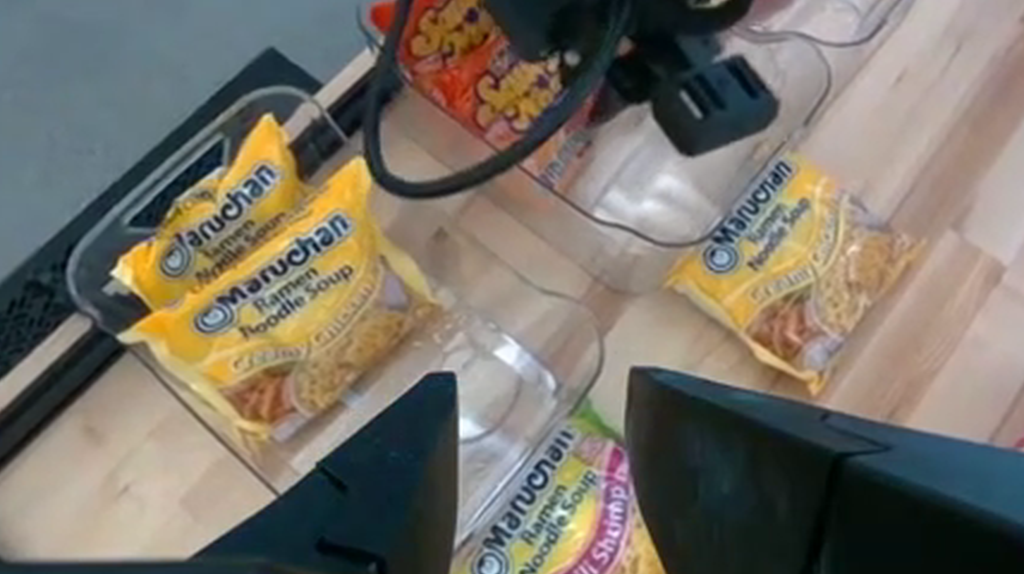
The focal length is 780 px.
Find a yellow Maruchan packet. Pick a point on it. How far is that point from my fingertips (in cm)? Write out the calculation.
Where the fingertips would meet: pixel (540, 408), depth ≈ 11.0 cm
Yellow Maruchan packet: pixel (235, 206), depth ≈ 42.9 cm
Ahead = object depth - fingertip depth = 42.9 - 11.0 = 31.9 cm
Right of the fingertips ≈ -13.9 cm
Down from the fingertips ≈ -5.6 cm
Distance = sqrt(ahead^2 + right^2 + down^2) = sqrt(31.9^2 + (-13.9)^2 + (-5.6)^2) = 35.2 cm
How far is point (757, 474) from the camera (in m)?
0.07
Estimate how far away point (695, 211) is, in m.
0.53
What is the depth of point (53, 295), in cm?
80.0
